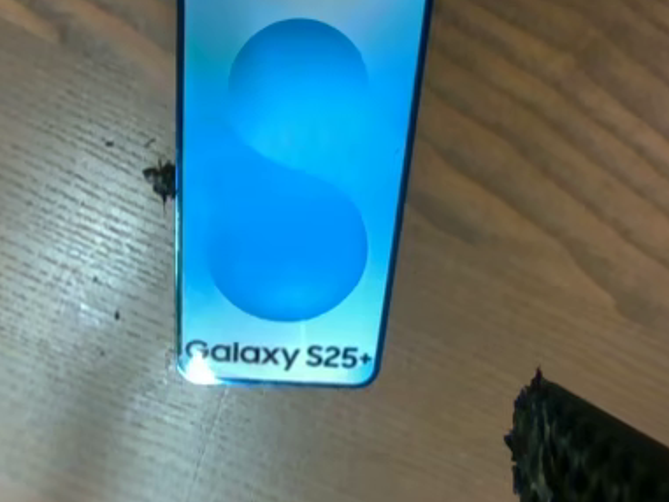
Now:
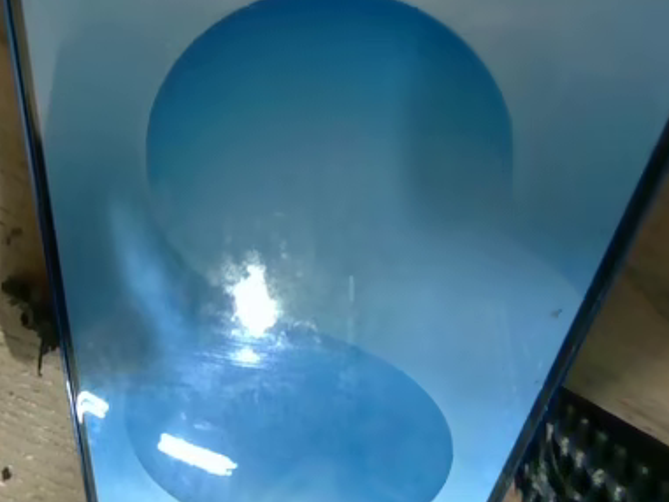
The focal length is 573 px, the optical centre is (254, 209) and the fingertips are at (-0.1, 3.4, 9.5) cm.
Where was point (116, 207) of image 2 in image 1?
[212, 115]
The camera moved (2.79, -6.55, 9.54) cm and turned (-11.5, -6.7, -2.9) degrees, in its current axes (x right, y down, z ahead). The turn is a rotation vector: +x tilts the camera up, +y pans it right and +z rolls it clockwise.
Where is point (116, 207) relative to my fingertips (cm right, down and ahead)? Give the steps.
Match in image 1: (212, 115)
Lens distortion: small
Without the rotation = (212, 115) rotated by (11.5, 6.7, 2.9) degrees = (287, -9)
Shift in y = -9 - 207 = -216 px
Pixels from centre = -9 - 209 = -218 px
Depth = (focal length * move down - pixels from centre * move ahead) / shift = (573 * (-6.55) - (-218) * 9.54) / (-216) = (-3753.15 - (-2079.72)) / (-216) = -1673.43 / (-216) = 7.7 cm
Right of the camera = (x - centre x) * depth / focal length = (116 - 254) * 7.7 / 573 = -1.9 cm
Down from the camera = (y - centre y) * depth / focal length = (207 - 209) * 7.7 / 573 = 0.0 cm
Offset = (right, down, depth) - fingertips = (-1.9, 0.0, 7.7) - (-0.1, 3.4, 9.5) = (-1.8, -3.4, -1.8) cm
Would closing now pinch that exact spot? no
